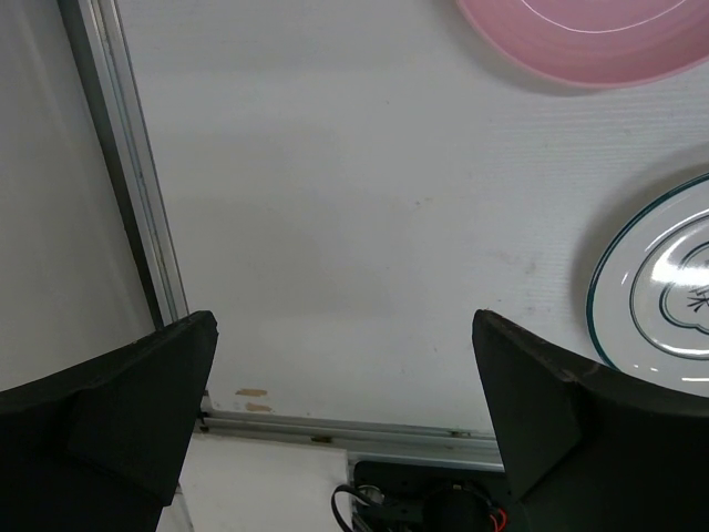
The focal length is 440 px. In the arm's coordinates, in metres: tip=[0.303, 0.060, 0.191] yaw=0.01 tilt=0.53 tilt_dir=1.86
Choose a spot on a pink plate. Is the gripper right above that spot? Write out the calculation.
Pink plate: at (587, 43)
Where the gripper would land: (389, 202)
Offset right in the image ≈ 0.113 m
Offset up in the image ≈ 0.099 m
Image right, in the arm's axes = (cos(yaw), sin(yaw)) = (cos(0.01), sin(0.01)) = (1.000, 0.010)
Image up, in the arm's axes = (-sin(yaw), cos(yaw)) = (-0.010, 1.000)
Move = offset right × image right + offset up × image up = 0.113 × (1.000, 0.010) + 0.099 × (-0.010, 1.000) = (0.112, 0.100) m
New position = tip + move = (0.303, 0.060) + (0.112, 0.100) = (0.415, 0.160) m
Length of the move = √(0.112² + 0.100²) = 0.150 m
Lined up (within 0.02 m)? 0.150 ≥ 0.02, so no
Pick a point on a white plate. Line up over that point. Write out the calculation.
White plate: at (648, 294)
Where the gripper would land: (389, 202)
Offset right in the image ≈ 0.186 m
Offset up in the image ≈ -0.062 m
Image right, in the arm's axes = (cos(yaw), sin(yaw)) = (cos(0.01), sin(0.01)) = (1.000, 0.010)
Image up, in the arm's axes = (-sin(yaw), cos(yaw)) = (-0.010, 1.000)
Move = offset right × image right + offset up × image up = 0.186 × (1.000, 0.010) + (-0.062) × (-0.010, 1.000) = (0.187, -0.060) m
New position = tip + move = (0.303, 0.060) + (0.187, -0.060) = (0.490, 0.000) m
Length of the move = √(0.187² + (-0.060)²) = 0.196 m
Lined up already (within 0.02 m)? 0.196 ≥ 0.02, so no
